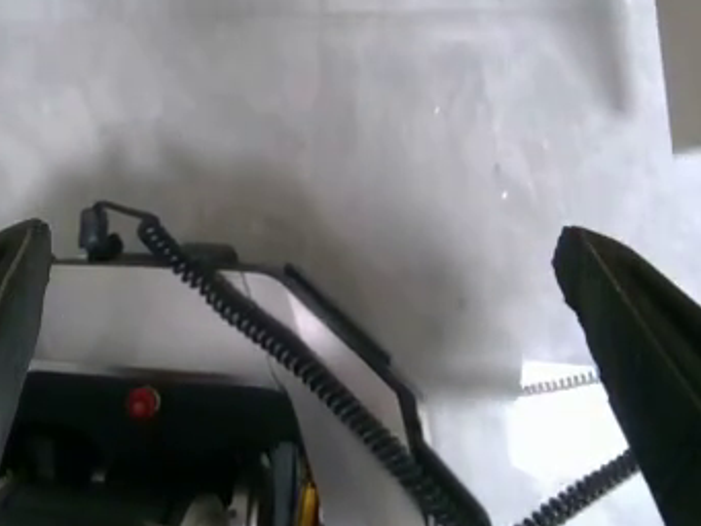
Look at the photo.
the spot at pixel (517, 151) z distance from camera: 29.8 in.
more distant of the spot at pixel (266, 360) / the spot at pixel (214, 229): The spot at pixel (214, 229).
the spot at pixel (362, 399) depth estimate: 21.6 in.
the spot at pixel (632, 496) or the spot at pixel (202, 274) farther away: The spot at pixel (632, 496).
